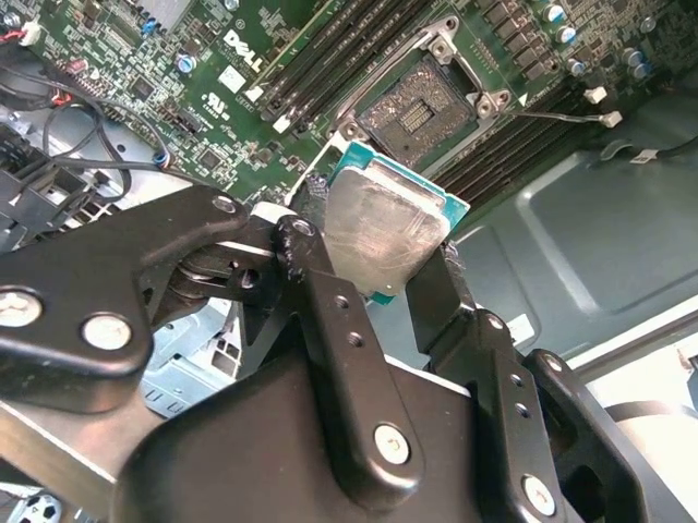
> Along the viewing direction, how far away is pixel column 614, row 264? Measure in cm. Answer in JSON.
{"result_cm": 22.0}
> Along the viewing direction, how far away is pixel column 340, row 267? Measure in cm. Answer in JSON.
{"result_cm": 15.5}
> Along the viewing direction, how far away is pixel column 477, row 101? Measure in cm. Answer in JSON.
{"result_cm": 26.5}
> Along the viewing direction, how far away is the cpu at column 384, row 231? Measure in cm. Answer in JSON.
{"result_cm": 14.4}
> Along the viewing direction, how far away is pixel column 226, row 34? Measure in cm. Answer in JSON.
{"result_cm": 25.0}
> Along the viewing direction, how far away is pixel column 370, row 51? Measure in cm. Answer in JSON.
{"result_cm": 25.3}
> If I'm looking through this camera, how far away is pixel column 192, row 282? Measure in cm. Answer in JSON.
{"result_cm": 10.0}
